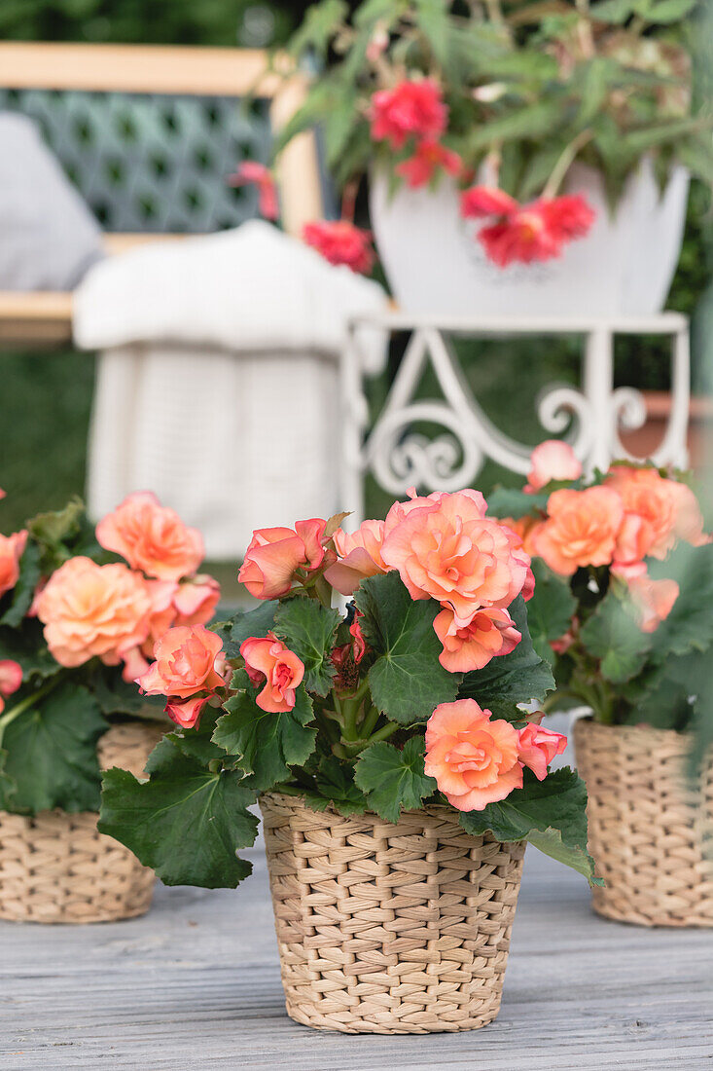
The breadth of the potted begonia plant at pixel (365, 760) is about 26.9 cm.
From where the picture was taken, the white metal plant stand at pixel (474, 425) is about 198.1 cm away.
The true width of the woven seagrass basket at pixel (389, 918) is 15.2 cm.
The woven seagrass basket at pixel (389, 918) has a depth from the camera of 108.4 cm.
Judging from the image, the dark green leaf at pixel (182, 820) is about 10.2 cm long.
